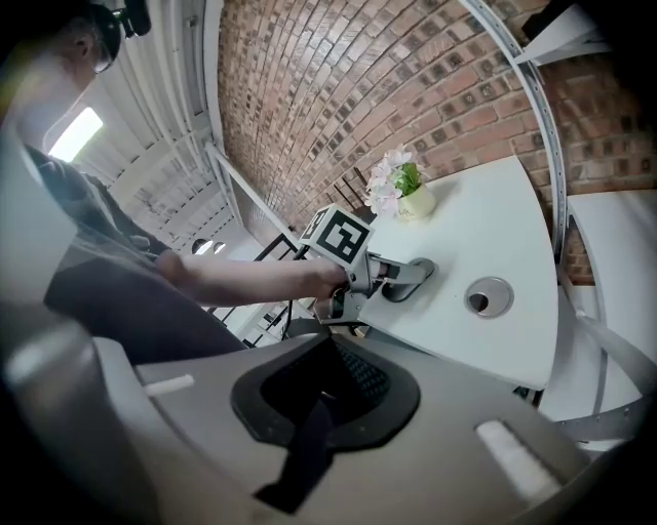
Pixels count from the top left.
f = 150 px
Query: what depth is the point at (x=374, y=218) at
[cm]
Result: ~66.4 cm.
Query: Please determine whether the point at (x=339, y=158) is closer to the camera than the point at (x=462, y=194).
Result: No.
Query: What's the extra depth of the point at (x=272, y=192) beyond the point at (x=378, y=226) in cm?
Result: ~110.4 cm.
